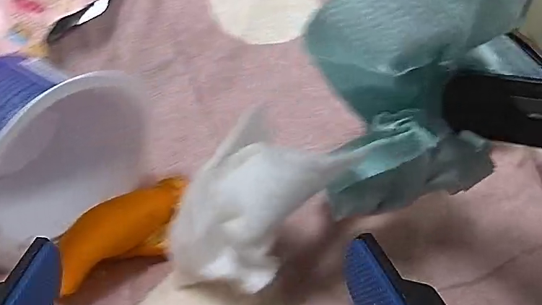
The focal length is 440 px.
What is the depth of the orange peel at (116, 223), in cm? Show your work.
Actual span ≈ 2.7 cm
Edges: (107, 201), (131, 258)
Span in pixels = √((131 - 107)² + (258 - 201)²) = 62 px
Distance = focal length × actual span / span in pixels = 440 × 2.7 / 62 = 19.2 cm
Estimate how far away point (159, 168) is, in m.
0.22
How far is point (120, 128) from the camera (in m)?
0.19
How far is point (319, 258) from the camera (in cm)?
15.2
